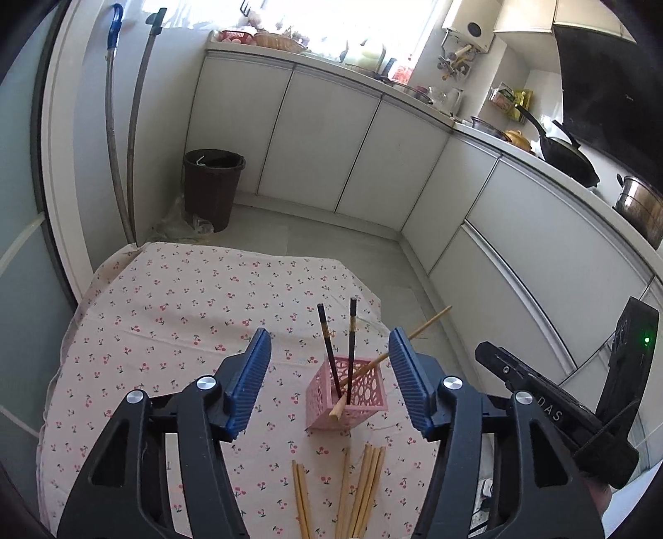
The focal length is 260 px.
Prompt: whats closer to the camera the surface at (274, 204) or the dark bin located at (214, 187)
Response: Of the surface at (274, 204) and the dark bin located at (214, 187), the shallower in depth is the dark bin located at (214, 187).

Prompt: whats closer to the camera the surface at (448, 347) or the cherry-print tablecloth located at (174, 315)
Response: Of the surface at (448, 347) and the cherry-print tablecloth located at (174, 315), the shallower in depth is the cherry-print tablecloth located at (174, 315).

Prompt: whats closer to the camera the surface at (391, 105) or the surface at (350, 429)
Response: Of the surface at (391, 105) and the surface at (350, 429), the shallower in depth is the surface at (350, 429).

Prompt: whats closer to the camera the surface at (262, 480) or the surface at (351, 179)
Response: Of the surface at (262, 480) and the surface at (351, 179), the shallower in depth is the surface at (262, 480).

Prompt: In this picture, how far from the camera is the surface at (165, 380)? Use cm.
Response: The distance from the camera to the surface at (165, 380) is 28.6 cm.

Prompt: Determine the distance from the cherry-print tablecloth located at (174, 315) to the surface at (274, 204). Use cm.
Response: The 3D distance between the cherry-print tablecloth located at (174, 315) and the surface at (274, 204) comes to 95.7 cm.

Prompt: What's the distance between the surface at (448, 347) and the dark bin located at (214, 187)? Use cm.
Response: The 3D distance between the surface at (448, 347) and the dark bin located at (214, 187) comes to 111.1 cm.

